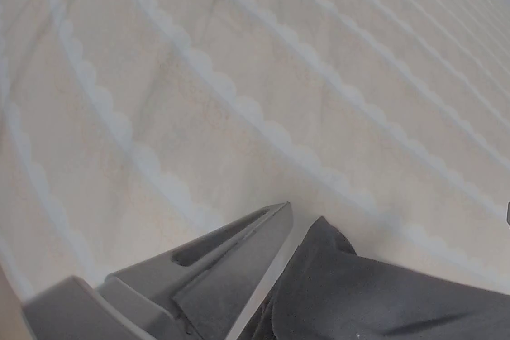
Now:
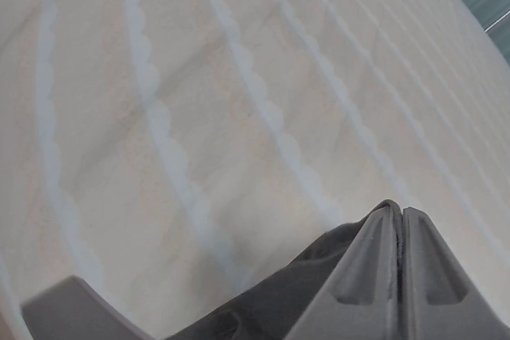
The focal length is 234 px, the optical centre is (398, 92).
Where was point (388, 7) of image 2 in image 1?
out of view
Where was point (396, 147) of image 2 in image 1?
[384, 95]
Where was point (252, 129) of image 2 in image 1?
[234, 130]
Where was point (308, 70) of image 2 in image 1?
[271, 46]
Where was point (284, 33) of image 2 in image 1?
[235, 15]
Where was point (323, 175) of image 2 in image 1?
[317, 149]
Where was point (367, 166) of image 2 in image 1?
[359, 125]
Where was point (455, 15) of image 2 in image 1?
out of view
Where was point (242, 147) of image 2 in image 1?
[231, 152]
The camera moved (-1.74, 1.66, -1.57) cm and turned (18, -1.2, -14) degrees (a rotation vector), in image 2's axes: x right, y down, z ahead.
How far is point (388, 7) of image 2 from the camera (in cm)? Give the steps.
Same point in image 1: out of view, so can't triangulate
Depth: about 45.0 cm
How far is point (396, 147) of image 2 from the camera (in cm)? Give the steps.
Same point in image 1: (384, 95)
Lens distortion: small
Without the rotation = (384, 95) rotated by (-18, 1.2, 14) degrees = (379, 167)
Shift in y = 167 - 147 = 20 px
Pixels from centre = 167 - 92 = 75 px
Depth = (focal length * move down - pixels from centre * move ahead) / shift = (234 * 1.66 - 75 * (-1.57)) / 20 = (388.44 - (-117.75)) / 20 = 506.19 / 20 = 25.3 cm
